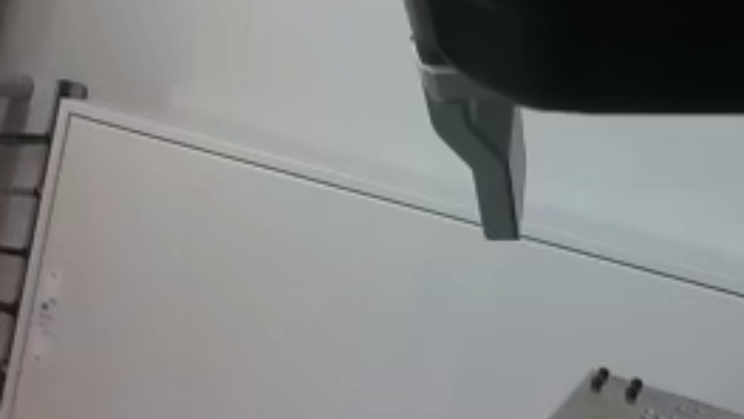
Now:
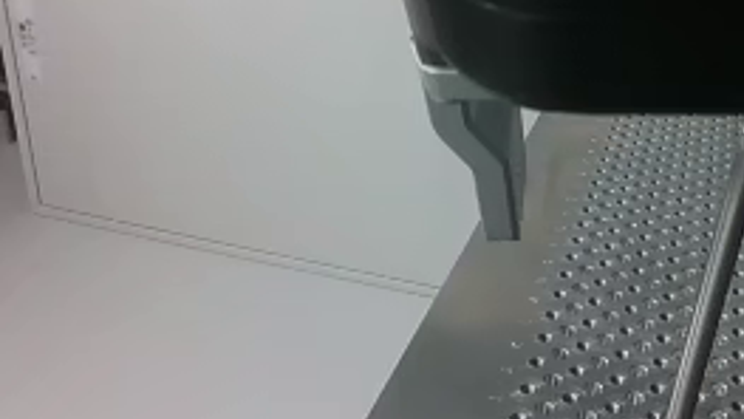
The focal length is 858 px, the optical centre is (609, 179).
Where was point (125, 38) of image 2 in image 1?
[142, 328]
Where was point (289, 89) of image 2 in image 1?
[292, 399]
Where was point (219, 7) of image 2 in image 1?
[244, 306]
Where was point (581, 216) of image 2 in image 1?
out of view
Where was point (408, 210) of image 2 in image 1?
out of view
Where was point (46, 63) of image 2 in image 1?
[55, 346]
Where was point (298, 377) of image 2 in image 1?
out of view
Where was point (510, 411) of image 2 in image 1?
out of view
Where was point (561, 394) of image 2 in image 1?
out of view
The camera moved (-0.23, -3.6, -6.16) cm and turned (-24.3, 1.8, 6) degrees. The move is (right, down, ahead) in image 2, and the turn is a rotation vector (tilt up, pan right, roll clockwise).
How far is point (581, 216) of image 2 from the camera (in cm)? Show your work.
Same point in image 1: out of view, so can't triangulate
Depth ≈ 54.9 cm
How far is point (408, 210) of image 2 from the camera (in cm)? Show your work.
Same point in image 1: out of view, so can't triangulate
Depth ≈ 146.4 cm
